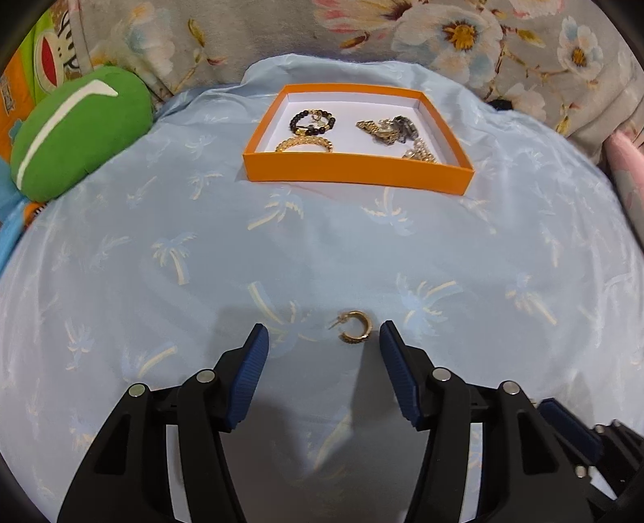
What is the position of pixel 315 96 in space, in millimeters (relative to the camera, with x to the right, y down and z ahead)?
(-10, -245, 312)

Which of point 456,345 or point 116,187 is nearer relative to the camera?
point 456,345

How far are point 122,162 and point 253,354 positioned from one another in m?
0.372

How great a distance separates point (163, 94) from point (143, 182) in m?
0.332

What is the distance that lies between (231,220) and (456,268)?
16.6 cm

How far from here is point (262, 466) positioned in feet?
0.272

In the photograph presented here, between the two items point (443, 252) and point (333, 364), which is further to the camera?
point (443, 252)

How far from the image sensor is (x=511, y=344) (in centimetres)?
11.6

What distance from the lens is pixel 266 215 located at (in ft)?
0.599

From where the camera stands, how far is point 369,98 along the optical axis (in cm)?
30.8

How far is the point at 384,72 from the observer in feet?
1.031

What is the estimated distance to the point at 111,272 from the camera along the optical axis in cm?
14.9

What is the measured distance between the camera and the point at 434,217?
18.3 centimetres

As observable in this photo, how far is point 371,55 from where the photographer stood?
330 millimetres

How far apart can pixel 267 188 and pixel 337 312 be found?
126 millimetres

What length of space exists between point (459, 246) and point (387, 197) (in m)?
0.071

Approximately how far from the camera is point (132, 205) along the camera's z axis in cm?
20.1

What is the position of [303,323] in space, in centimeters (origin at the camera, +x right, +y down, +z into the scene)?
(-1.0, 3.3, 13.0)

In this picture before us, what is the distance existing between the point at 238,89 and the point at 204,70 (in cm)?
11.8

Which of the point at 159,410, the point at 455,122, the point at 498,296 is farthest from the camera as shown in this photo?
the point at 455,122

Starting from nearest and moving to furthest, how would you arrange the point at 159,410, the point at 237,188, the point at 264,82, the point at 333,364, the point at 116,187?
the point at 159,410, the point at 333,364, the point at 237,188, the point at 116,187, the point at 264,82

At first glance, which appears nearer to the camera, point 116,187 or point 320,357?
point 320,357

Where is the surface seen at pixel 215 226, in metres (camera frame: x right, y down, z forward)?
(-0.081, -0.027, 0.177)
